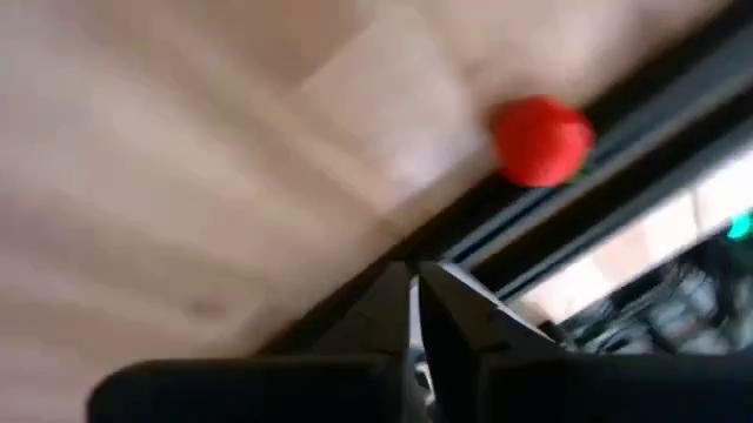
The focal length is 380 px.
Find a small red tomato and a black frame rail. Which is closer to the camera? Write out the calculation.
Small red tomato: pixel (541, 140), depth ~ 13.9 cm
Black frame rail: pixel (612, 176), depth ~ 19.1 cm
Depths: 13.9 < 19.1
Answer: small red tomato
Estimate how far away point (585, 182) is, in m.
0.17
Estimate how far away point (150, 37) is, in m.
0.10
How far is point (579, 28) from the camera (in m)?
0.14
